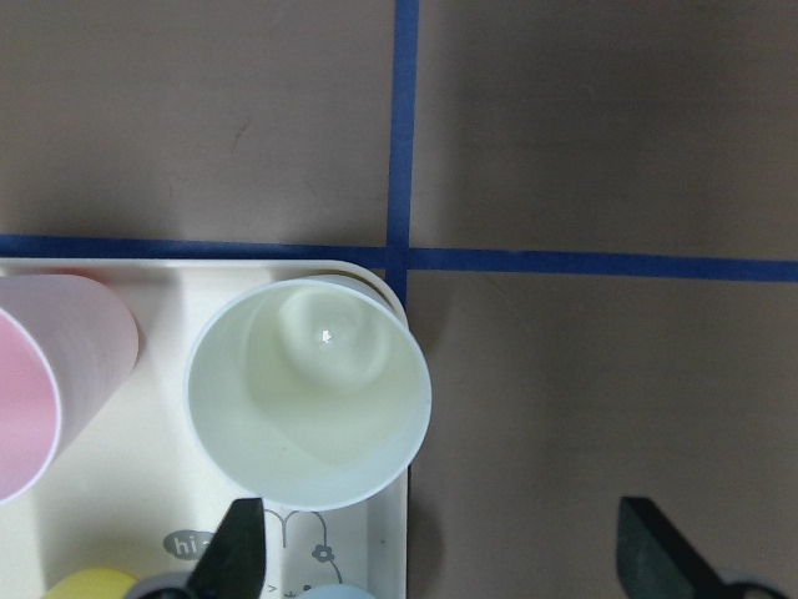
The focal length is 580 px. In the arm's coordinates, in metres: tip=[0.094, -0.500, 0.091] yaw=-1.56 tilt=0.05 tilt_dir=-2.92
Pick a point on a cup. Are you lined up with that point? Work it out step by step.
Cup: pixel (308, 392)
Where the gripper would land: (427, 386)
Error right in the picture ≈ -0.055 m
Error up in the picture ≈ 0.001 m
Picture right, in the arm's axes = (cos(yaw), sin(yaw)) = (cos(-1.56), sin(-1.56)) = (0.011, -1.000)
Picture up, in the arm's axes = (-sin(yaw), cos(yaw)) = (1.000, 0.011)
Move = error right × picture right + error up × picture up = -0.055 × (0.011, -1.000) + 0.001 × (1.000, 0.011) = (0.000, 0.055) m
Goal = tip + move = (0.094, -0.500) + (0.000, 0.055) = (0.094, -0.445) m
Length of the move = √(0.000² + 0.055²) = 0.055 m
Lined up (within 0.02 m)? 0.055 ≥ 0.02, so no
